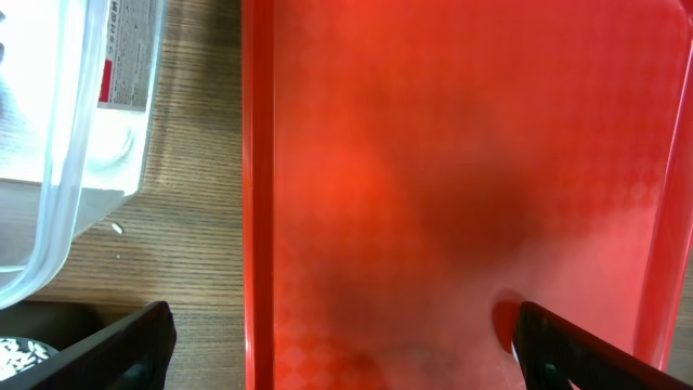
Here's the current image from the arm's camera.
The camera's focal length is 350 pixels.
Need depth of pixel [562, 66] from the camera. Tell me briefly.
Approximately 215 mm.
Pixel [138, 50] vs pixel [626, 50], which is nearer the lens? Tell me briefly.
Pixel [138, 50] is nearer the lens.
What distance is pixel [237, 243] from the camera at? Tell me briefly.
Close to 192 mm.
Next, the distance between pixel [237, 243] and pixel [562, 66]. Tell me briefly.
Around 221 mm, point to point.
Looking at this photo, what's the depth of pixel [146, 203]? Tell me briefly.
179 mm.
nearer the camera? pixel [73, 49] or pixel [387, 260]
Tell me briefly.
That would be pixel [73, 49].
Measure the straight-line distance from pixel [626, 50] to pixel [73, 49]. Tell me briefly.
Looks like 287 mm.
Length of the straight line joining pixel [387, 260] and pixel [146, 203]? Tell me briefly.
About 135 mm.
